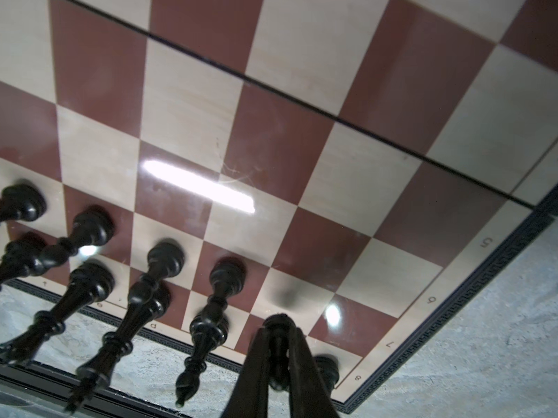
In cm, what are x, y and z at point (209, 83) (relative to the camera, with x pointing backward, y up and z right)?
(-7.4, 3.7, -2.2)

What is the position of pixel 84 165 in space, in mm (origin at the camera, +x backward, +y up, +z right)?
(-92, 16, -77)

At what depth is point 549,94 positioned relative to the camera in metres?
0.07

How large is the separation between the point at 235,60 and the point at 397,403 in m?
0.21

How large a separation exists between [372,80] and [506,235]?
7.2 centimetres

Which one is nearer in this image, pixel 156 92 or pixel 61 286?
pixel 156 92

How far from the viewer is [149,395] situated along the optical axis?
0.20 m

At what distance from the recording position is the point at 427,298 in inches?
3.99

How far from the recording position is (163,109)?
79 millimetres

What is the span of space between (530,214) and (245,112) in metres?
0.10

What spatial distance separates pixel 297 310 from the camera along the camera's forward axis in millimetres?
113

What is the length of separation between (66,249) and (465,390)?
225mm

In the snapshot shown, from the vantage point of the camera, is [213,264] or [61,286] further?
[61,286]

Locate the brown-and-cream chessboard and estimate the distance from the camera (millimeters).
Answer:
(186, 109), 79 millimeters

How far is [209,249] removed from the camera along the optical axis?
0.10 m

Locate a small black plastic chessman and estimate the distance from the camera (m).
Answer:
(277, 362), 0.089 m

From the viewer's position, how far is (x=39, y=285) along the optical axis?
13.0 cm

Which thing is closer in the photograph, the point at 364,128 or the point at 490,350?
the point at 364,128

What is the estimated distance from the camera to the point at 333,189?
3.35 inches
